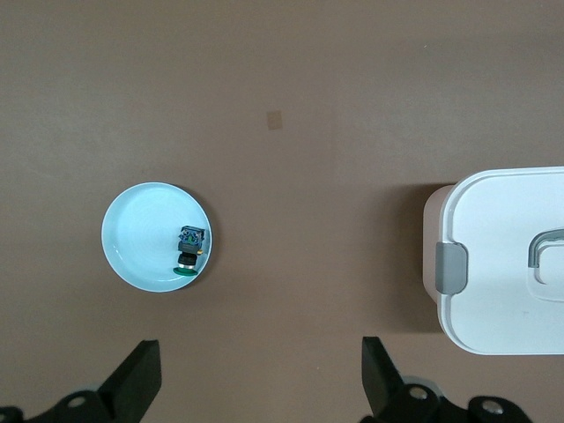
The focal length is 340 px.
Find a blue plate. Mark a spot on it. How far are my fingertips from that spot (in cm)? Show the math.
Where the fingertips would meet: at (263, 344), depth ≈ 16.4 cm
Blue plate: at (145, 218), depth ≈ 57.8 cm
Forward = object depth − fingertip depth = 57.8 − 16.4 = 41.4 cm
Right of the fingertips ≈ -22.5 cm
Down from the fingertips ≈ -5.8 cm
Straight-line distance = √(forward² + right² + down²) = √(41.4² + (-22.5)² + (-5.8)²) = 47.5 cm
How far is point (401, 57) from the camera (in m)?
0.539
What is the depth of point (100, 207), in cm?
58.1
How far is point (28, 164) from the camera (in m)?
0.576
